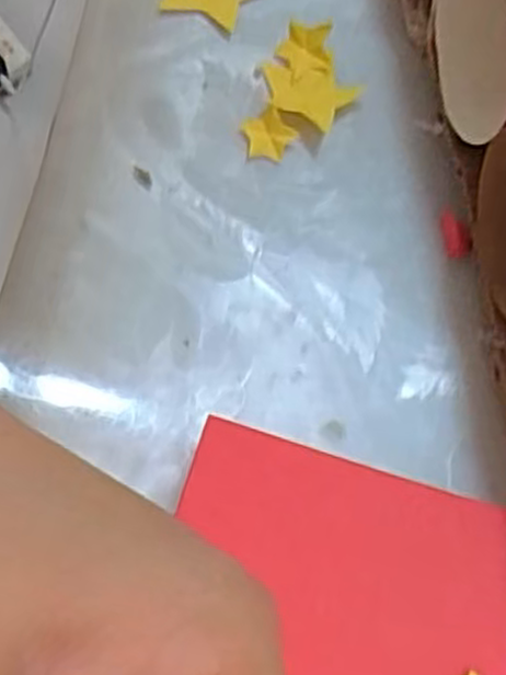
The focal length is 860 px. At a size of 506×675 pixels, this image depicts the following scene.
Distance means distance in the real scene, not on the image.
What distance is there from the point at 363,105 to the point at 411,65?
0.065 feet

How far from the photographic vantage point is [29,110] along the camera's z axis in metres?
1.11

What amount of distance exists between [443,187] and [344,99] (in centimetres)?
3.9

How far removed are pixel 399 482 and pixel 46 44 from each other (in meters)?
0.96

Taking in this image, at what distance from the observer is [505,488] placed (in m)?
0.23

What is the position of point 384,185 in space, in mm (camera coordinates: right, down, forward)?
(36, -43, 257)

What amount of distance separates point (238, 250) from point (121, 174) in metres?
0.04

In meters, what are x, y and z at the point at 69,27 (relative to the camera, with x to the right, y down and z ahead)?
(-0.226, -0.377, 1.037)

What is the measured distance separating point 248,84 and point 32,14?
4.007ft

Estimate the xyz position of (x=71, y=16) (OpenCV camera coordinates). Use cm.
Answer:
(-22.1, -38.6, 102.6)

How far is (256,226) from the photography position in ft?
0.82

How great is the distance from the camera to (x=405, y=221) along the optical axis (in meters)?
0.25

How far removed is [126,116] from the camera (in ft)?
0.83

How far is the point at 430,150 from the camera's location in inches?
10.26

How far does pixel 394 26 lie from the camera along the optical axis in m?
0.28

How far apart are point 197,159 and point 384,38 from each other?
7.2 cm

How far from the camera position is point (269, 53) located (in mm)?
268

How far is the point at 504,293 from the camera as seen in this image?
244 millimetres
